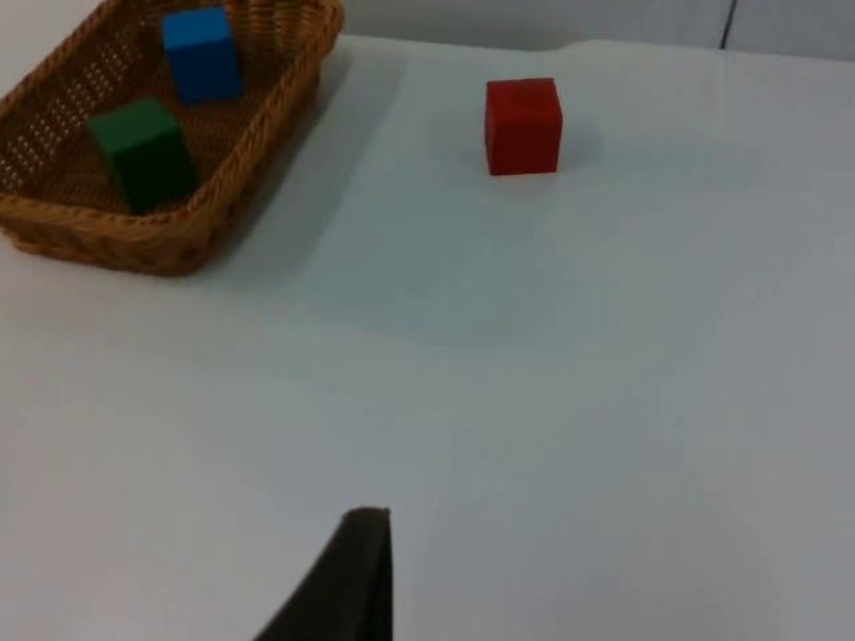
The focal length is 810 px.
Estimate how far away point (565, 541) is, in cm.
41.6
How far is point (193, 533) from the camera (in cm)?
42.5
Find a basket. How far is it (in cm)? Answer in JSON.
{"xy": [135, 243], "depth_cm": 49.0}
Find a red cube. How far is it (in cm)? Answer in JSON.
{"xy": [523, 126], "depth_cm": 57.1}
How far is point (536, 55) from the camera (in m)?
0.707
